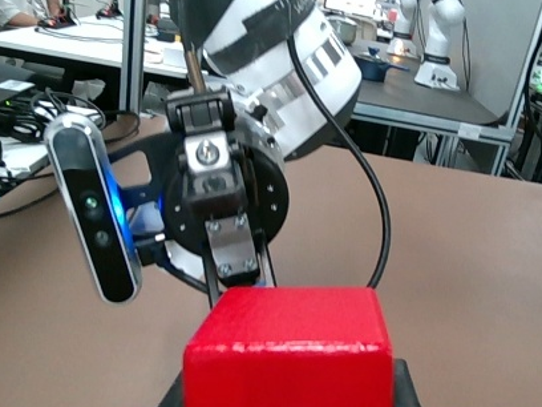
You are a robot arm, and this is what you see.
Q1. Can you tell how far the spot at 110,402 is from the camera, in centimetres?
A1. 48.1 cm

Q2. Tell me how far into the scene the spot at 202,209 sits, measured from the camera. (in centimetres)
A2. 24.0 cm

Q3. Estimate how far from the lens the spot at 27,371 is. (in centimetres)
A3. 50.2 cm

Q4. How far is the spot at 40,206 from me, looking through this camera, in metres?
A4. 0.800 m

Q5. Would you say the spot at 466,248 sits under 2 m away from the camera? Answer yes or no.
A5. Yes

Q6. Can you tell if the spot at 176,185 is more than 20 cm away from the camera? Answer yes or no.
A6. Yes

